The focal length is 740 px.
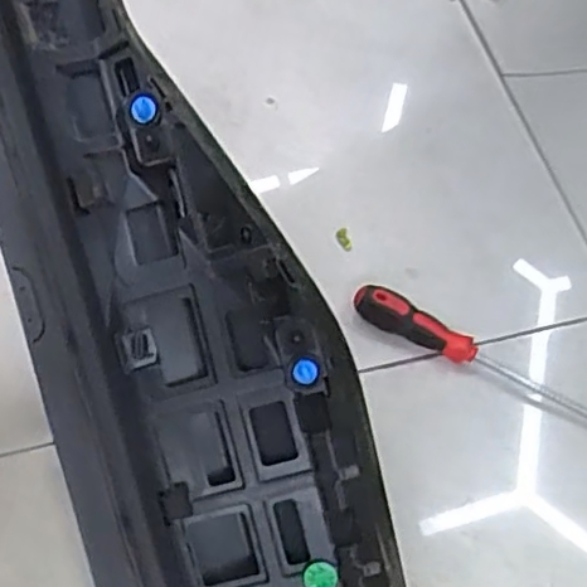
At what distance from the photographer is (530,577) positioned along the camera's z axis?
59.4 centimetres

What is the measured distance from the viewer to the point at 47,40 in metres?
0.441

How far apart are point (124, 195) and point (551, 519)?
0.431m

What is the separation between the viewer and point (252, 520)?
0.437m

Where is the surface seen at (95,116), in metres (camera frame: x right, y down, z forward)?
(-0.119, -0.102, 0.446)

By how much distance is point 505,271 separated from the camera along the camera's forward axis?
71.5 cm

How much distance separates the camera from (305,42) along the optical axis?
84.0cm

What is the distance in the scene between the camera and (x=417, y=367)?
67.7 cm

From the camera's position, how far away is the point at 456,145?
800 millimetres

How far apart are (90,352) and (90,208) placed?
0.092m

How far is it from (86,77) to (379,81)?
0.441m

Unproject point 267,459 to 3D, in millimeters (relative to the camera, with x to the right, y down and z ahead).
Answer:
(-16, 101, 442)

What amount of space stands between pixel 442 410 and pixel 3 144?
0.432m

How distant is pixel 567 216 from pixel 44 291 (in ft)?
1.784

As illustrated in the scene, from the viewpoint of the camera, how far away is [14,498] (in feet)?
1.853

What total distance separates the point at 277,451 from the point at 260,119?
451mm

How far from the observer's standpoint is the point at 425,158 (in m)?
0.787

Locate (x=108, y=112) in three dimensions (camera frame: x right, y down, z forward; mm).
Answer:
(-110, -104, 446)
